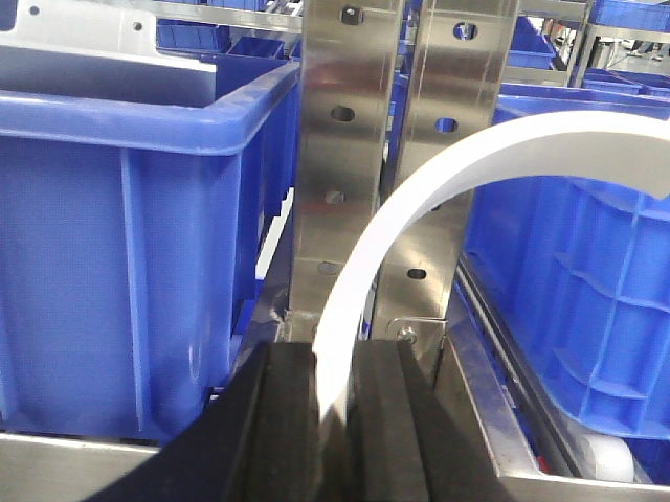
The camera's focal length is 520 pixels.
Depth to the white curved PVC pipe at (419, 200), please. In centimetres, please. 12.3 centimetres
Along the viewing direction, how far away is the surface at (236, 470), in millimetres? 70 millimetres
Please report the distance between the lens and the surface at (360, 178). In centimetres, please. 29.9 centimetres
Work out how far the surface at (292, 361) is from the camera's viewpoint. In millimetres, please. 103 millimetres
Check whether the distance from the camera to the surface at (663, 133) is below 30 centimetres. yes
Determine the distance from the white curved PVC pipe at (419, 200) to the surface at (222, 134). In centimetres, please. 10.8 centimetres
